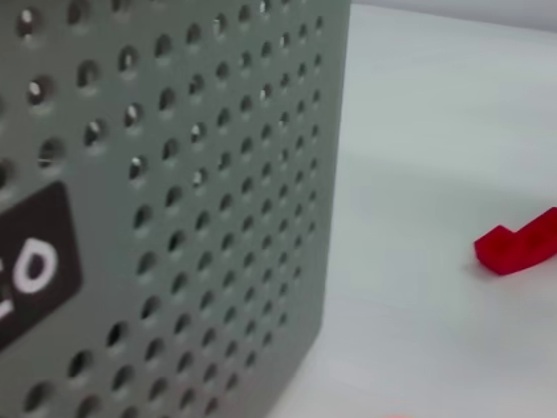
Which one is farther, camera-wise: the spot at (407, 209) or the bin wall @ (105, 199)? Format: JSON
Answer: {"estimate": "spot at (407, 209)"}
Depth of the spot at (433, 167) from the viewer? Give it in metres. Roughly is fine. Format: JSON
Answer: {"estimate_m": 0.43}
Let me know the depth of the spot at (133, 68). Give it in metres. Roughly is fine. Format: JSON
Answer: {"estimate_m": 0.14}
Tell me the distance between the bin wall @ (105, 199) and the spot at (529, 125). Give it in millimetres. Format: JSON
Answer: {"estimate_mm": 395}
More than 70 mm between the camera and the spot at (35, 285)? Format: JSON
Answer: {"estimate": true}
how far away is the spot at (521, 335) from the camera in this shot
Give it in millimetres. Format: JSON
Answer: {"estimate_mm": 296}
